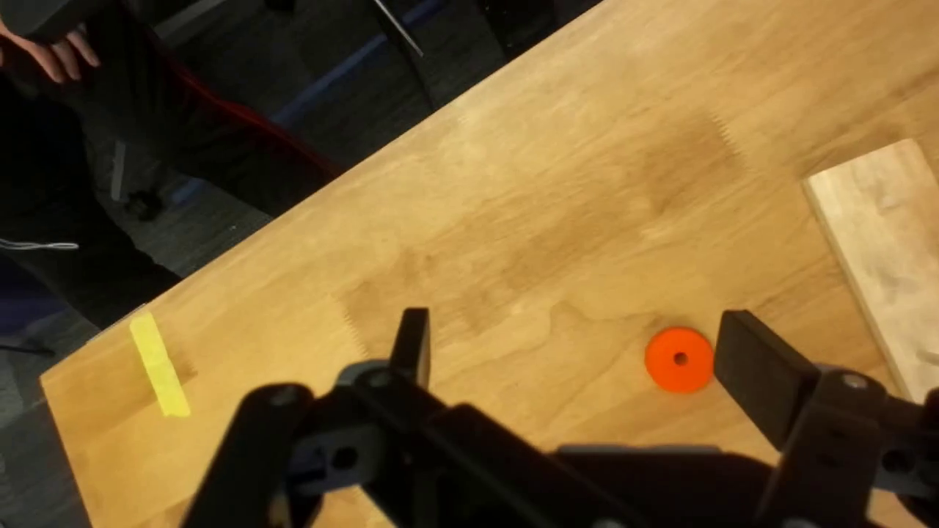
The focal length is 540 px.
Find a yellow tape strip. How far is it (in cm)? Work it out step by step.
Position in the image: (161, 372)
Edges: (138, 315), (178, 416)
Span in pixels = √((178 - 138)² + (416 - 315)²) = 109 px
Physical span ≈ 8.7 cm
Distance = focal length × physical span / span in pixels = 540 × 8.7 / 109 = 43.1 cm
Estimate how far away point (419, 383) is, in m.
0.125
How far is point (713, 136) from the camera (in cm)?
32.1
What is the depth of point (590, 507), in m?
0.072
